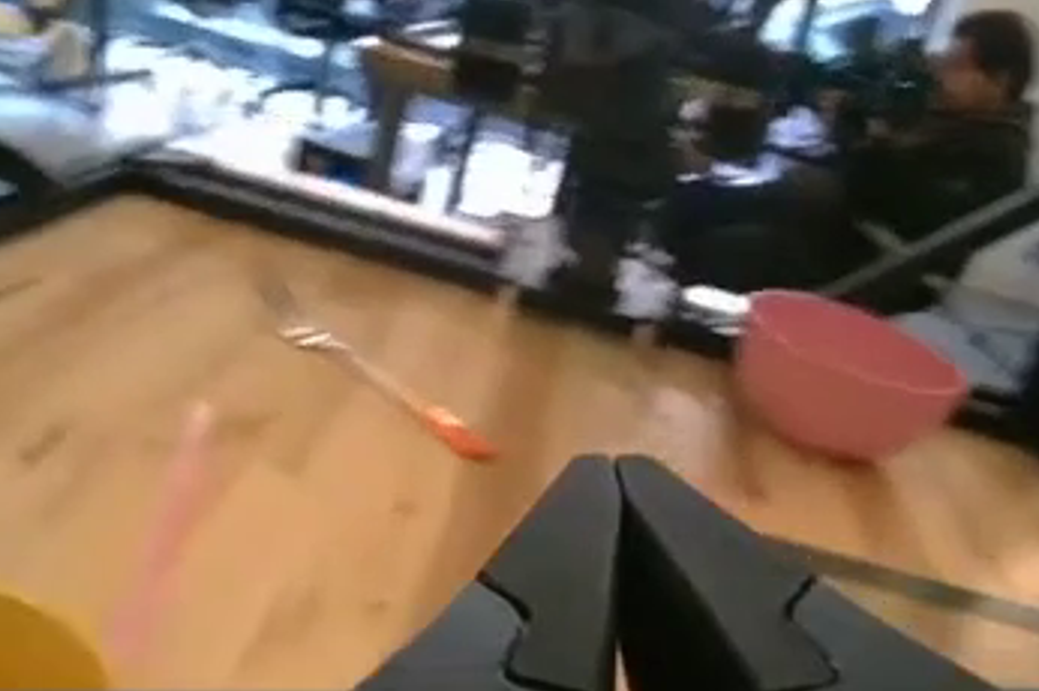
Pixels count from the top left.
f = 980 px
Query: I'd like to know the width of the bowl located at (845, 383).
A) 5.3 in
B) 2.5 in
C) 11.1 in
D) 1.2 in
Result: A)
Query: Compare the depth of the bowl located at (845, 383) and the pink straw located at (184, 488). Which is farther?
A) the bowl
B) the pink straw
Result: A)
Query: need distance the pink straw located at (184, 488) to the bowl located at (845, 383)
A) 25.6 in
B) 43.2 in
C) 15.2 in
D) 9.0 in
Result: C)
